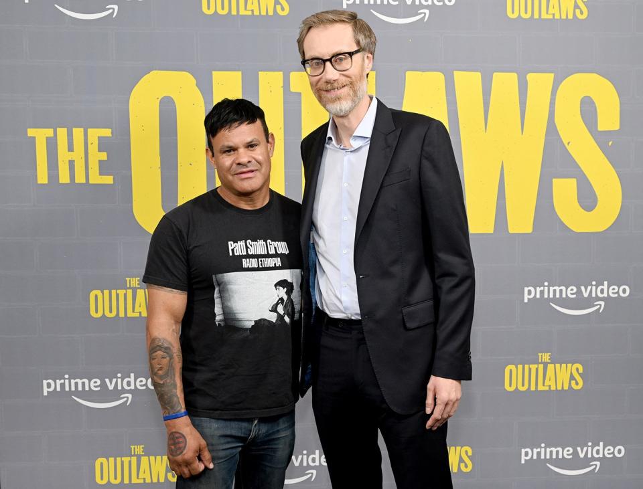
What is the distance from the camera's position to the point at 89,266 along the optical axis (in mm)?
2574

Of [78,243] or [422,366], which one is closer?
[422,366]

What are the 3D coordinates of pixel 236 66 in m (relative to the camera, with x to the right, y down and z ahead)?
(-0.36, -0.74, 2.55)

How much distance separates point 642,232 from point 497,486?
1303 mm

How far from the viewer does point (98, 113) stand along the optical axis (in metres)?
2.53

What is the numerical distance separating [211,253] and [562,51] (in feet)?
6.08

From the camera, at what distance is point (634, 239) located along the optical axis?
2.69 m

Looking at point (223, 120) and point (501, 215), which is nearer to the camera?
point (223, 120)

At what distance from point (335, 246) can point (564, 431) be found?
1736mm

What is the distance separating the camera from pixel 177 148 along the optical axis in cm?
256

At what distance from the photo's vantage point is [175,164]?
2564 mm

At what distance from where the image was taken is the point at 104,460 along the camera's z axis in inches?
104

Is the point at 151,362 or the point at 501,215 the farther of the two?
the point at 501,215

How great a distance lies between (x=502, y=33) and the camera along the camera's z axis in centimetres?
260

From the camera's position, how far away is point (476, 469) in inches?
108

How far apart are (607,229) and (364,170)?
1.55 meters

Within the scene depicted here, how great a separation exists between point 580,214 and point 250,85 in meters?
1.52

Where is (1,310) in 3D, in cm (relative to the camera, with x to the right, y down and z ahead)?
(-134, 27, 255)

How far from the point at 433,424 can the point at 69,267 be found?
5.57ft

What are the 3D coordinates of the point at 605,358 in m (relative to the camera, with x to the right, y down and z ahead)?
(1.27, 0.51, 2.73)

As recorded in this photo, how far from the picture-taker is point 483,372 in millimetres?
2709
